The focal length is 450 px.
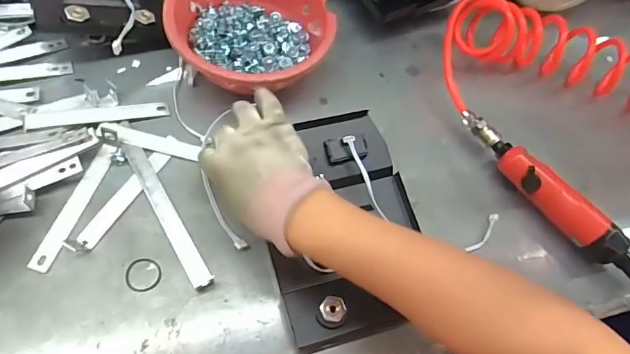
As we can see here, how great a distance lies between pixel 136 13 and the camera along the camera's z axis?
1.655 feet

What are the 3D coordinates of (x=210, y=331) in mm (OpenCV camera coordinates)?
(-93, 138, 399)

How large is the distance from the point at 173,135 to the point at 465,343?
34.7 cm

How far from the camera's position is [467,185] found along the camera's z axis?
0.508 meters

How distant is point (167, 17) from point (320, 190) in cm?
26.5

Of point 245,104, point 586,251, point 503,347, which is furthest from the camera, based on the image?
point 586,251

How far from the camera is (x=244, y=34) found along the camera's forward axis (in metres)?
0.522

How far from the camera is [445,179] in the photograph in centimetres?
50.7

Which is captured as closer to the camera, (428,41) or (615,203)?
(428,41)

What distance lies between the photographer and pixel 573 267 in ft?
1.570

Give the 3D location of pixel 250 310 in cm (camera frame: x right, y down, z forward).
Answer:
(-6.0, 12.3, 41.4)

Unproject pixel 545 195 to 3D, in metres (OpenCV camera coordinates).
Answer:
(0.241, 0.019, 0.474)

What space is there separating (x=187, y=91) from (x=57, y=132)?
141 millimetres

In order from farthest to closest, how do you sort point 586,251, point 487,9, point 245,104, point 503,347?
point 487,9 → point 586,251 → point 245,104 → point 503,347

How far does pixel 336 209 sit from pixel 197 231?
0.168 m

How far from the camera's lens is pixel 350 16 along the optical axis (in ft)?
2.107

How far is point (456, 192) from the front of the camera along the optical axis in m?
0.501

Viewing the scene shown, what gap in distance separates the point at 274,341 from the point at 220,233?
4.47 inches

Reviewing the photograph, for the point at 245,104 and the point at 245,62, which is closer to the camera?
the point at 245,104

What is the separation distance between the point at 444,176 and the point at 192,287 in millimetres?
295

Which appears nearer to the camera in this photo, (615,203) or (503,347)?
(503,347)

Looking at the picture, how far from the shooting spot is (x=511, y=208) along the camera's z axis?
0.493 meters

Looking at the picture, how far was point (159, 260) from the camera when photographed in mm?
422
